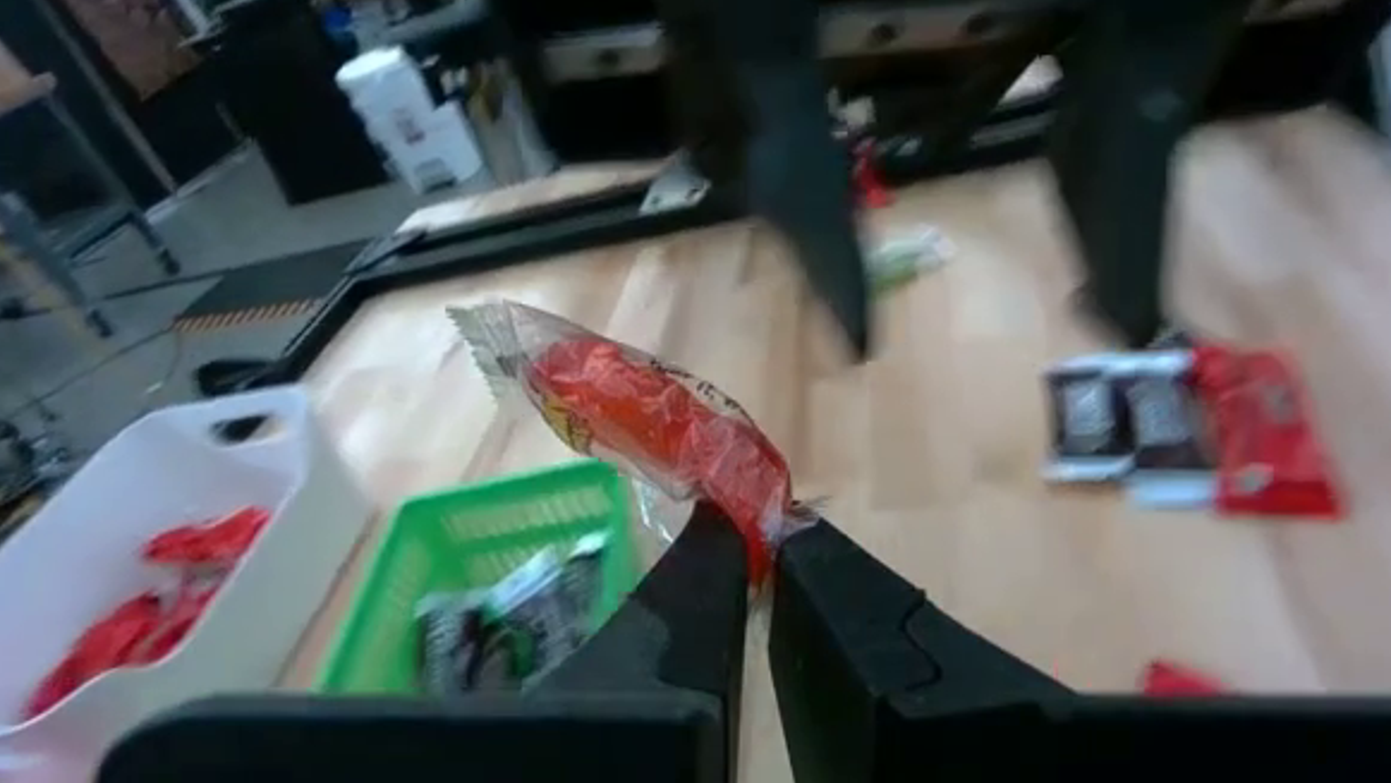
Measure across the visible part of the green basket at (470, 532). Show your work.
True span ≈ 11.7 cm
Edges: (346, 621), (626, 517)
Span in pixels = √((626 - 346)² + (621 - 517)²) = 299 px
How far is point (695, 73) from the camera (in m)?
0.159
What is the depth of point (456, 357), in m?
0.564
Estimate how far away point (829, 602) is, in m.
0.074
